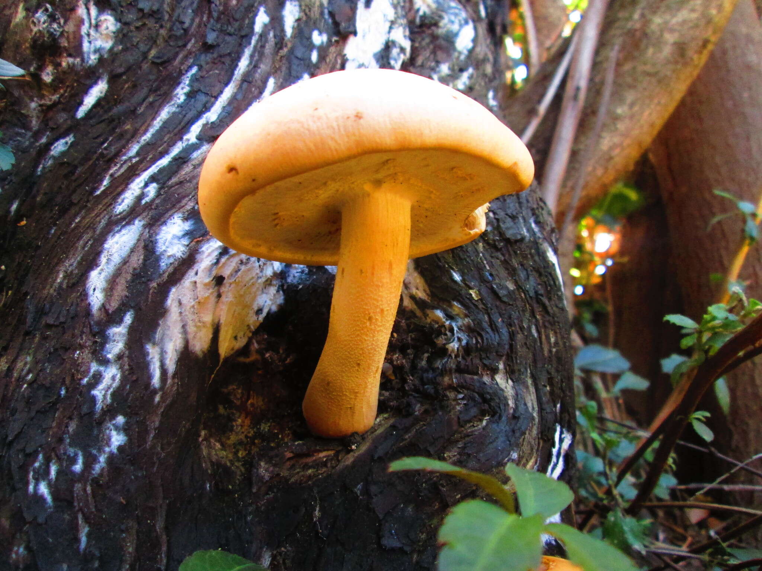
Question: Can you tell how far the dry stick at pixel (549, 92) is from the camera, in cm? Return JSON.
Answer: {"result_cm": 35.7}

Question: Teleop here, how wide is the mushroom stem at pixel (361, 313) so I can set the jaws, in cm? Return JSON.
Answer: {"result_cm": 1.7}

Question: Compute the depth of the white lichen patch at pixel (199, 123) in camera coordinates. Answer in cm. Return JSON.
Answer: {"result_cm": 19.9}

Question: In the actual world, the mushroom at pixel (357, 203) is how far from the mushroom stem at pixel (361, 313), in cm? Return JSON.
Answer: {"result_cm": 3.0}

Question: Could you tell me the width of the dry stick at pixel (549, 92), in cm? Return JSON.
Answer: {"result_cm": 0.5}

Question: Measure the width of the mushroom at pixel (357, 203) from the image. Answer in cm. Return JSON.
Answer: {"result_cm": 9.3}

